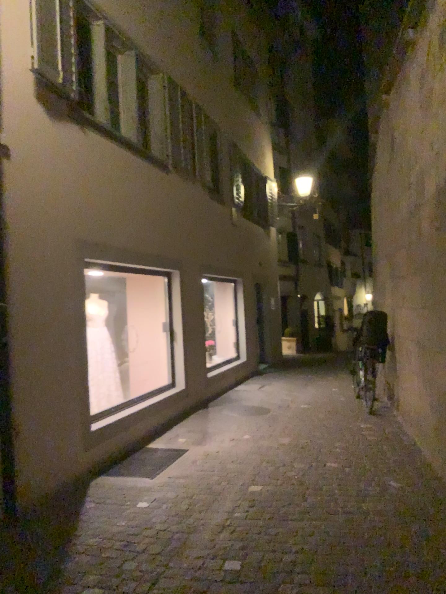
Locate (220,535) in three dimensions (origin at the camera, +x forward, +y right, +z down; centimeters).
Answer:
(328, -1, 162)

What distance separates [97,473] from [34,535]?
1.24 meters

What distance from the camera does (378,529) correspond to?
125 inches

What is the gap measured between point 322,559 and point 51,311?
2929mm

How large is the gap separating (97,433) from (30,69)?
3.39 m

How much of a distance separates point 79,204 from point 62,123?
76cm

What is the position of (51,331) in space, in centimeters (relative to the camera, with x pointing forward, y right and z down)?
(439, -150, 36)

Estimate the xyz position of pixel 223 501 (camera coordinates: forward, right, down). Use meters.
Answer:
(3.83, 0.01, 1.62)

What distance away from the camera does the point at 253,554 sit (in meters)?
3.01

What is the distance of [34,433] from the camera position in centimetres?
407

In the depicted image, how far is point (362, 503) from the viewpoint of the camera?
356cm

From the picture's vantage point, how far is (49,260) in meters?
4.40

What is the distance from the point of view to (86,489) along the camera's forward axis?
4191 mm

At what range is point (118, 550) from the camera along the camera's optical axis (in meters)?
3.18

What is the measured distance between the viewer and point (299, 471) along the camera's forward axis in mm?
4348

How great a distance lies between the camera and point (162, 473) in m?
4.51
